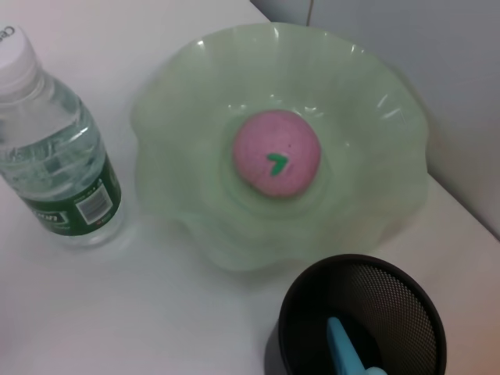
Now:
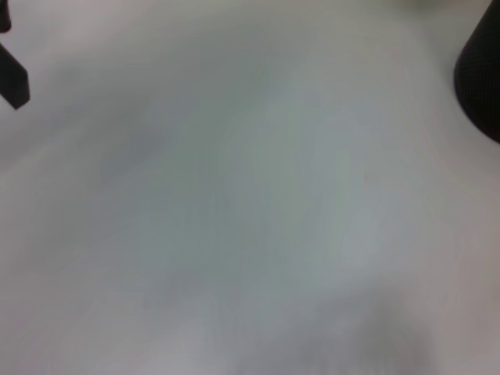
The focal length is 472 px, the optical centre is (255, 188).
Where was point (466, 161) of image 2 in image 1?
out of view
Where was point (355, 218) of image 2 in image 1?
out of view
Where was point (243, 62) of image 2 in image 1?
[102, 320]
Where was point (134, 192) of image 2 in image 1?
out of view
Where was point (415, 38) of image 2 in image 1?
[241, 311]
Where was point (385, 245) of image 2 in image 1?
out of view
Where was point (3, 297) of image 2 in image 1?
out of view
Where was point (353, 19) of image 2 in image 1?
[197, 288]
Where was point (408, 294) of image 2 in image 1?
out of view
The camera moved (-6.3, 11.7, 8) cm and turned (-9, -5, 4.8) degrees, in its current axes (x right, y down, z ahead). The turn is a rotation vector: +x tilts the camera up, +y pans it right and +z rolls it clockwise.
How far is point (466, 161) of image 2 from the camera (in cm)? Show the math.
Same point in image 1: out of view, so can't triangulate
Estimated depth ≈ 24.1 cm
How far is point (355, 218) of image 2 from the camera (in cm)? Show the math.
Same point in image 1: out of view, so can't triangulate
Estimated depth ≈ 23.4 cm
